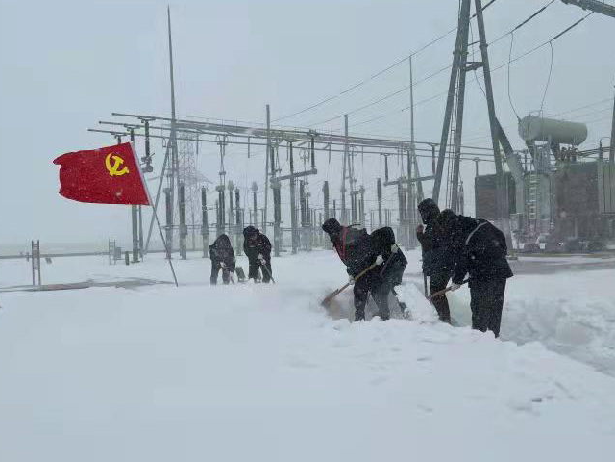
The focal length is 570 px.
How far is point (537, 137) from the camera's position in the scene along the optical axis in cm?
2140

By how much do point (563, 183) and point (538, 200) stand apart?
2.49 metres

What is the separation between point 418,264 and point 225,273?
9.40 m

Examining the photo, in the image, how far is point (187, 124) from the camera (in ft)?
81.8

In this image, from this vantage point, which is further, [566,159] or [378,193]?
[378,193]

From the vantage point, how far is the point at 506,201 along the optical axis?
21.4 meters

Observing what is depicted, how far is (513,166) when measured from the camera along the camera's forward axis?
62.5 feet

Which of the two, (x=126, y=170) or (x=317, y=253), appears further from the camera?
(x=317, y=253)

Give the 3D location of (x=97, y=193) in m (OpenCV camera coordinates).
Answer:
(-3.57, -0.63, 9.53)

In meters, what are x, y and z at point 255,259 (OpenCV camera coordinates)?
(-1.09, 0.59, 11.70)

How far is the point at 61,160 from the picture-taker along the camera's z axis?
9.33m

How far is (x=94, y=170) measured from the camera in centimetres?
954

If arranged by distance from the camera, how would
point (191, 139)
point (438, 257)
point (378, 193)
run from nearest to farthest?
1. point (438, 257)
2. point (191, 139)
3. point (378, 193)

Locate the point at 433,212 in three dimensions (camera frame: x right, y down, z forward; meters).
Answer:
(1.54, -0.23, 6.93)

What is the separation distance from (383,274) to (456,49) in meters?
10.3

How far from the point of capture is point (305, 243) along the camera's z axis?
30.1 meters

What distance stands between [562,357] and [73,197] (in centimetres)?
781

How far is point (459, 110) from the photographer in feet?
51.6

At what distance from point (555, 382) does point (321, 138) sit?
24566 mm

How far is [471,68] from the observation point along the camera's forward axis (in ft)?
51.9

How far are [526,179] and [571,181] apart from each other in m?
2.37

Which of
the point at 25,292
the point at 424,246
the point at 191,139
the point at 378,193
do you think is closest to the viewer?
the point at 424,246

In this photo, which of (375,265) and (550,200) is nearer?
(375,265)
